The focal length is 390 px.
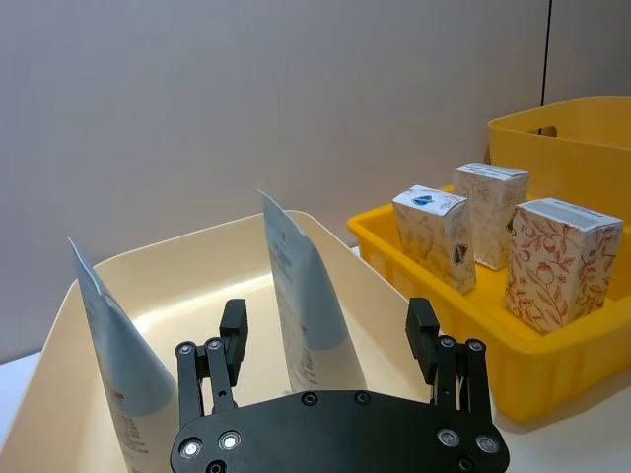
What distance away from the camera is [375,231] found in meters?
0.421

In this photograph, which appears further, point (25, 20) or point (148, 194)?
point (148, 194)

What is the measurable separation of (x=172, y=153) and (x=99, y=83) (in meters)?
0.087

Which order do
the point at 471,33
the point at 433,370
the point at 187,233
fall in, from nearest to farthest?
1. the point at 433,370
2. the point at 187,233
3. the point at 471,33

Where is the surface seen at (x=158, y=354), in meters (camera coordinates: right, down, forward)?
(-0.153, 0.113, 0.376)

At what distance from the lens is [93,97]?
351mm

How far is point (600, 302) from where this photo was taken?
291 millimetres

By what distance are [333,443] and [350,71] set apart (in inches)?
15.76

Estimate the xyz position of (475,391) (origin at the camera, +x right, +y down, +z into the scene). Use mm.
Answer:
(60, 57, 142)

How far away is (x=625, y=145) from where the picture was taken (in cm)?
52.6

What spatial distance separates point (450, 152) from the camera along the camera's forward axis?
1.694 feet

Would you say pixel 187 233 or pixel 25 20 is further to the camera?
pixel 187 233

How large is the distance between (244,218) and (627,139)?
52.4 cm

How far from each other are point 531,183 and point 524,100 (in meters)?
0.147

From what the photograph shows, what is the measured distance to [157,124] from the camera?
379 mm

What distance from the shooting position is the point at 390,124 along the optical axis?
469 millimetres

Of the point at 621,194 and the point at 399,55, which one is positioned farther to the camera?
the point at 399,55

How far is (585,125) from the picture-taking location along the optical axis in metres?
0.559

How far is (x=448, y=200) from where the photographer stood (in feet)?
1.093

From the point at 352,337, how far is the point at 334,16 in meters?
0.324

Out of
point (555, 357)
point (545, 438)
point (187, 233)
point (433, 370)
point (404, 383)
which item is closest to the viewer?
point (433, 370)

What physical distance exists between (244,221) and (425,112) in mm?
260

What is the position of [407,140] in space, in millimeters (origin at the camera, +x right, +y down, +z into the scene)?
(117, -123, 486)
